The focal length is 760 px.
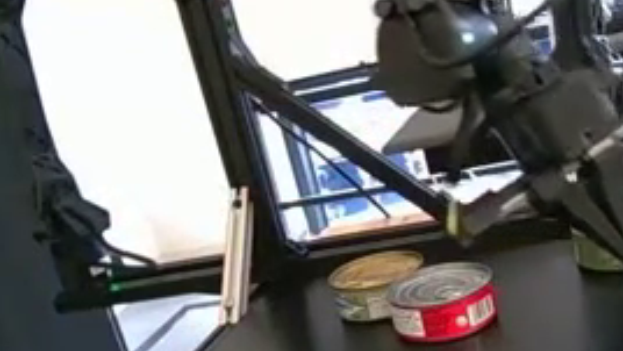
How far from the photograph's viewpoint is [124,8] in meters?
2.875

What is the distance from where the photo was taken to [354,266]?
68.8 cm

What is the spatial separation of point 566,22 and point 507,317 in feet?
0.880

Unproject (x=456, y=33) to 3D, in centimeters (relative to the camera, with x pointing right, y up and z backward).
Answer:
(8.6, 8.1, -44.6)

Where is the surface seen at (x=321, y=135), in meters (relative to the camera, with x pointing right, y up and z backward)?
(0.014, 0.039, -0.801)

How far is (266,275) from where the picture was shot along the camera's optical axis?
80.5 cm

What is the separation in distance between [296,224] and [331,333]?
205 mm

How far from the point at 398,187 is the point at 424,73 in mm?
329

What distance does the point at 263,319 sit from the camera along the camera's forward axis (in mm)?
704

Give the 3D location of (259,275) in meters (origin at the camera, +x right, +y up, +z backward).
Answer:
(-0.052, -0.106, -0.805)

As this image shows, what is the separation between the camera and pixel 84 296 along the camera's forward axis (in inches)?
36.61

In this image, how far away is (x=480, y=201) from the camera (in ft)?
1.587

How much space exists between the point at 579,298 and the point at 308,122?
0.350 metres

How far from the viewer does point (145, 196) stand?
3004 mm

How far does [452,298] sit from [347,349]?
97 millimetres

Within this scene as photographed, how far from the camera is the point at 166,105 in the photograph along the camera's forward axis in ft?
9.594

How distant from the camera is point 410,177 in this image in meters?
0.757
